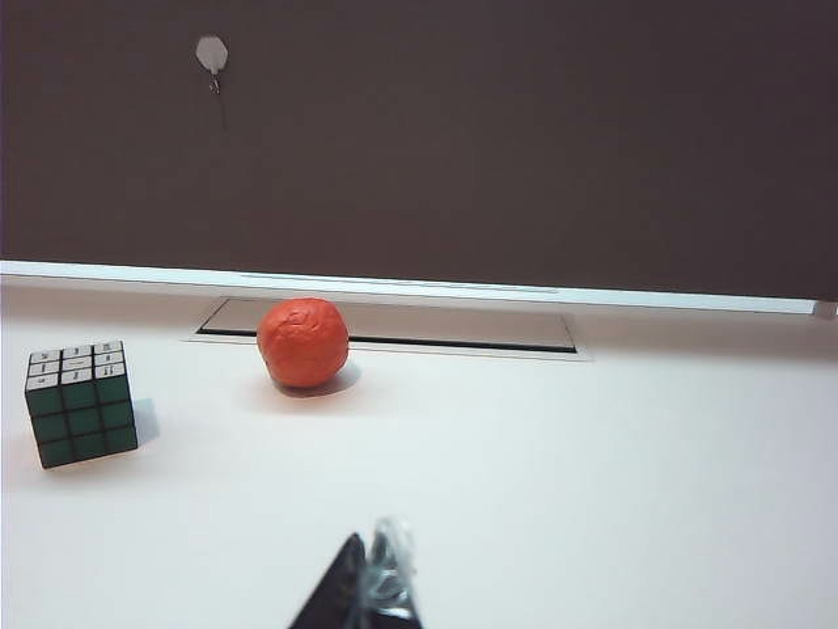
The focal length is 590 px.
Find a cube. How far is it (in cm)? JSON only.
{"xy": [76, 393], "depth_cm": 37.4}
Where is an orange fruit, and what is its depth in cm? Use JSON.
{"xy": [301, 334], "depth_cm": 45.3}
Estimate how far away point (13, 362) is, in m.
0.510
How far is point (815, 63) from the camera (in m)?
0.570
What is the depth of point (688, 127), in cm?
59.9
